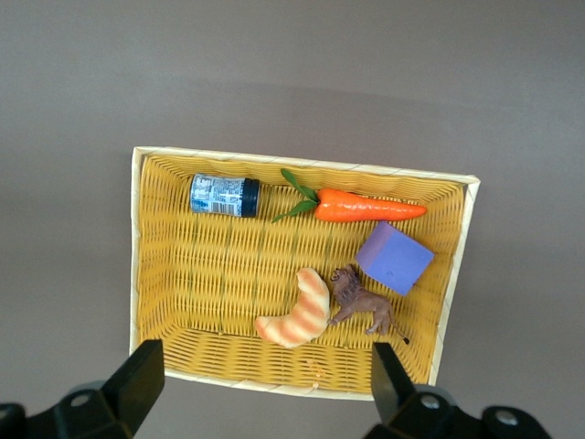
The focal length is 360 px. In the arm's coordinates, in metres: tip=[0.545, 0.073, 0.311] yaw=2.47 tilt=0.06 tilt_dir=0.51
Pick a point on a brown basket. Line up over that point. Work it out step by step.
Brown basket: at (210, 273)
Going straight down, the gripper lands at: (289, 227)
Gap right in the picture ≈ -0.108 m
Gap up in the picture ≈ -0.064 m
Picture right, in the arm's axes = (cos(yaw), sin(yaw)) = (cos(2.47), sin(2.47)) = (-0.783, 0.622)
Picture up, in the arm's axes = (-sin(yaw), cos(yaw)) = (-0.622, -0.783)
Move = gap right * picture right + gap up * picture up = -0.108 * (-0.783, 0.622) + (-0.064) * (-0.622, -0.783) = (0.124, -0.017) m
Target = tip + move = (0.545, 0.073) + (0.124, -0.017) = (0.669, 0.056) m
Distance to move = sqrt(0.124^2 + (-0.017)^2) = 0.125 m
Lined up to begin with (within 0.02 m)? 0.125 >= 0.02, so no
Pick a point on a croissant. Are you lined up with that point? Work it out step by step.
Croissant: at (291, 329)
Going straight down, the gripper lands at: (289, 227)
Gap right in the picture ≈ 0.001 m
Gap up in the picture ≈ -0.132 m
Picture right, in the arm's axes = (cos(yaw), sin(yaw)) = (cos(2.47), sin(2.47)) = (-0.783, 0.622)
Picture up, in the arm's axes = (-sin(yaw), cos(yaw)) = (-0.622, -0.783)
Move = gap right * picture right + gap up * picture up = 0.001 * (-0.783, 0.622) + (-0.132) * (-0.622, -0.783) = (0.081, 0.104) m
Target = tip + move = (0.545, 0.073) + (0.081, 0.104) = (0.626, 0.177) m
Distance to move = sqrt(0.081^2 + 0.104^2) = 0.132 m
Lined up (within 0.02 m)? 0.132 >= 0.02, so no
